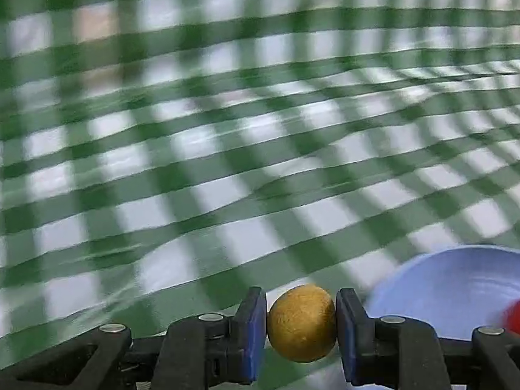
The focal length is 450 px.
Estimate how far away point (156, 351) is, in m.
0.09
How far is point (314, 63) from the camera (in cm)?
50.7
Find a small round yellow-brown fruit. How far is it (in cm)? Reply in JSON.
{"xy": [302, 323], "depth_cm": 12.8}
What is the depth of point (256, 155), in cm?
37.1
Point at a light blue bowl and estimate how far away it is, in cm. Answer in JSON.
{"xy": [444, 276], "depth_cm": 29.0}
